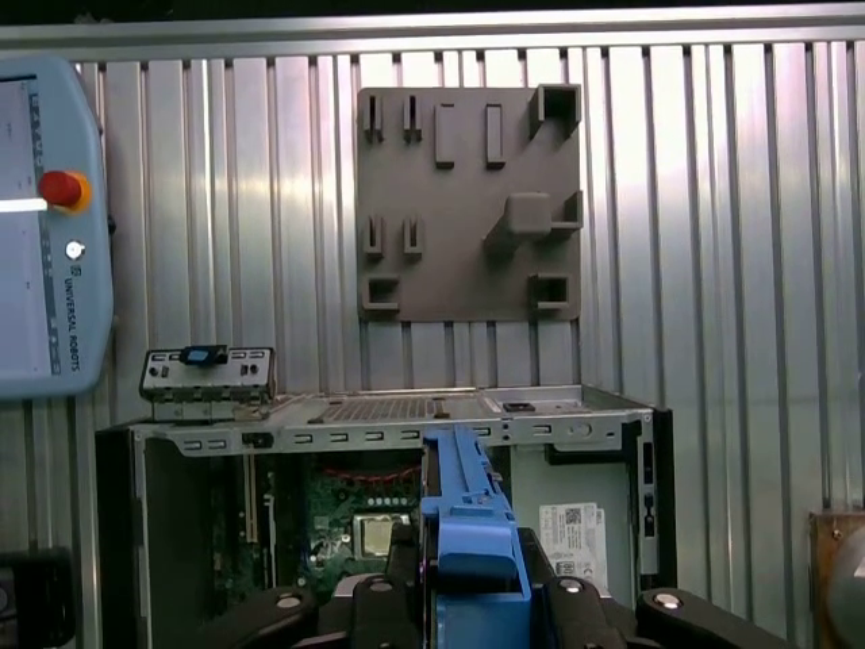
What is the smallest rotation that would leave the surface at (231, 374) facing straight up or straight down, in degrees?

about 22°

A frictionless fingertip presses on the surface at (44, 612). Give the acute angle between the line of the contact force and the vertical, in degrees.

about 2°

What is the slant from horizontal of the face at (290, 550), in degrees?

about 83°

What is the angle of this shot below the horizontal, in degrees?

about 88°

